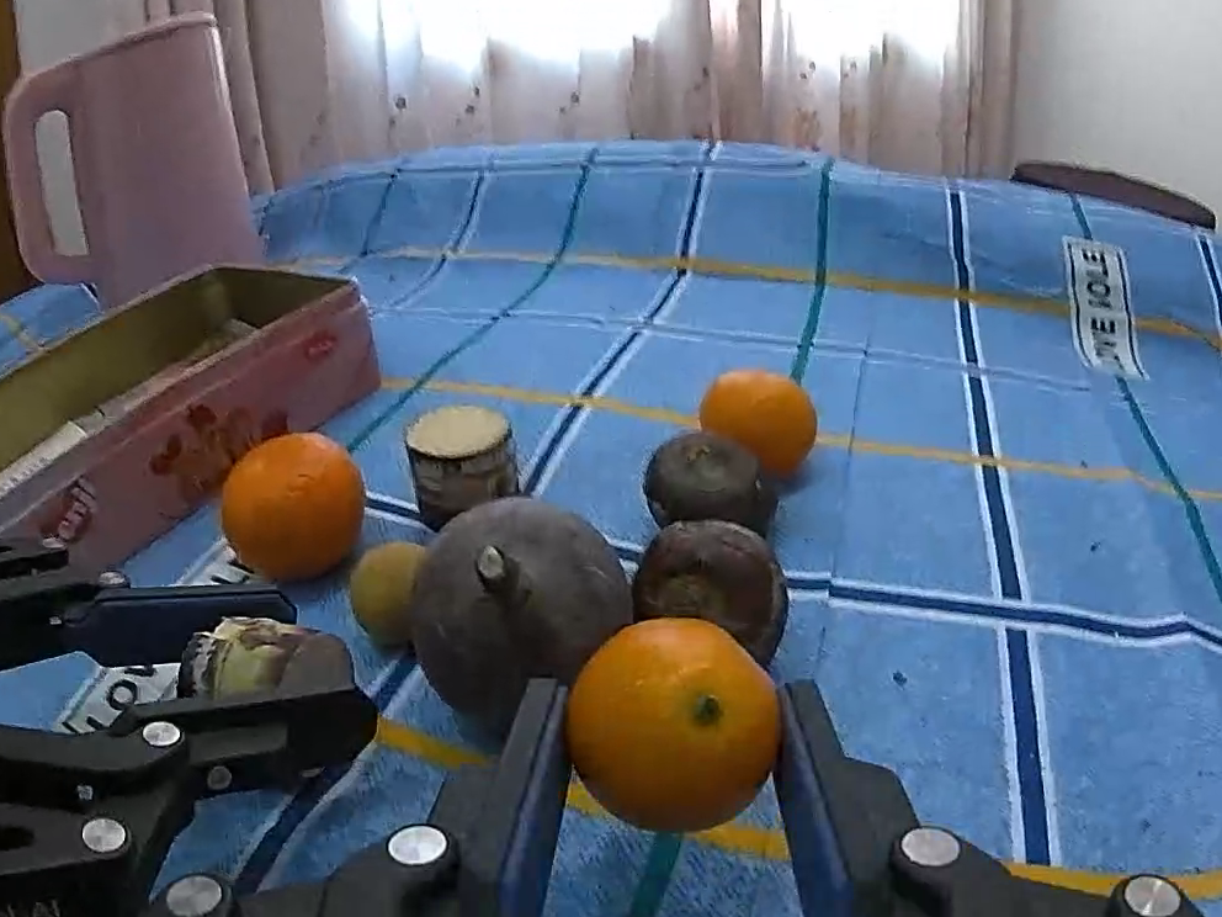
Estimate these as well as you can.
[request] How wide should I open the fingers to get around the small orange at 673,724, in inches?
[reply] 1.2 inches.
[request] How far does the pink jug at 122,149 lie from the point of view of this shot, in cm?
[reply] 37.8 centimeters.
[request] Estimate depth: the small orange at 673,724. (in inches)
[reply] 3.9 inches.
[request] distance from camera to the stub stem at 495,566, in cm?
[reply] 13.0 centimeters.
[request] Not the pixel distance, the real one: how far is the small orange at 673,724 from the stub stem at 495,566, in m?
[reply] 0.048 meters.
